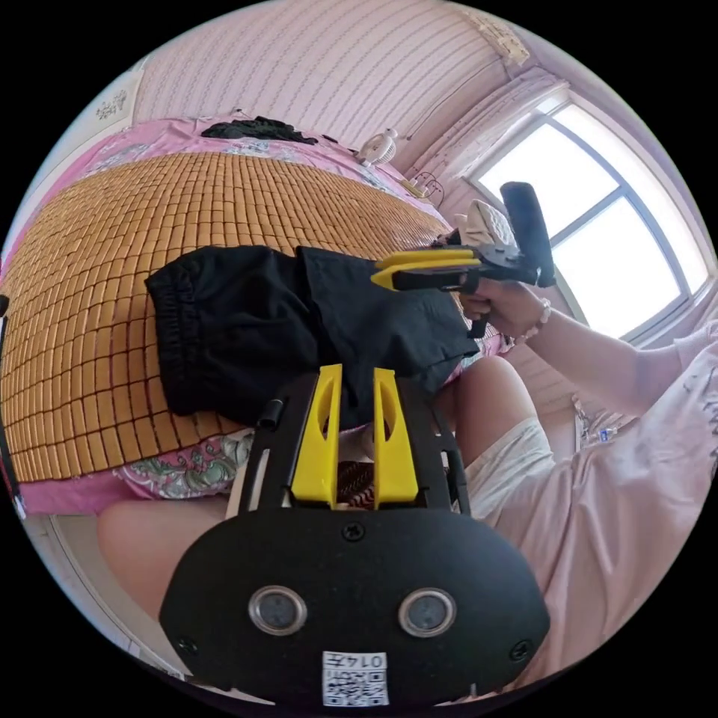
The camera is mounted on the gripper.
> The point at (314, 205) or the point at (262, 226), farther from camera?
point at (314, 205)
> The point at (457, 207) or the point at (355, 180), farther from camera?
point at (457, 207)
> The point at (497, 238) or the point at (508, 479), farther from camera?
point at (497, 238)
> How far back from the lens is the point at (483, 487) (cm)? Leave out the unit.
32.2
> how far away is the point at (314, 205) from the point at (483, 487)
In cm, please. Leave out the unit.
90.5
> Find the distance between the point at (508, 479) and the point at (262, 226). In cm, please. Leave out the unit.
76.8
